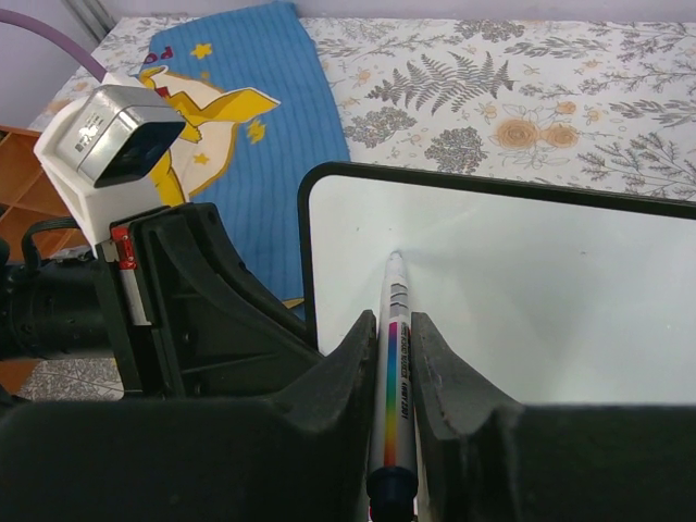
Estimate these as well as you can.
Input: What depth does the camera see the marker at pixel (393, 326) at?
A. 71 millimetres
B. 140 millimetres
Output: B
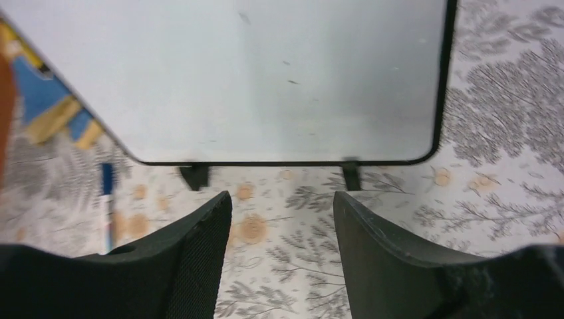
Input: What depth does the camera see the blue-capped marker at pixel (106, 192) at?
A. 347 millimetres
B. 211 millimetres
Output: A
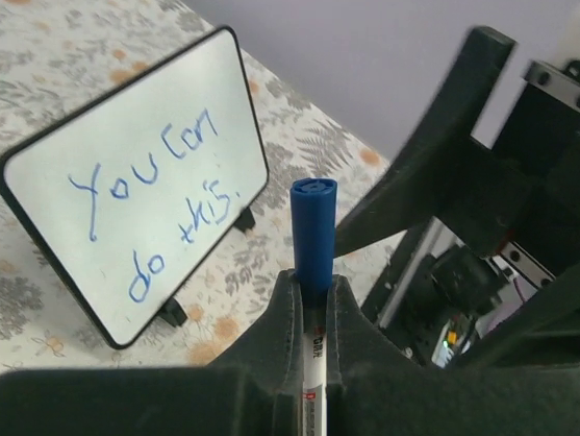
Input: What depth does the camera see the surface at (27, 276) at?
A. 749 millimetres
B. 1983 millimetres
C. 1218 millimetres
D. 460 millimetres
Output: D
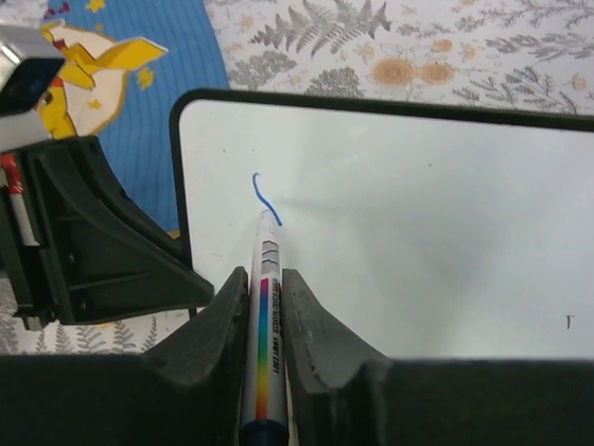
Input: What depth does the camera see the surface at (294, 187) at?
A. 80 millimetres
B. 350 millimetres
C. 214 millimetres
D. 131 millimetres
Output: C
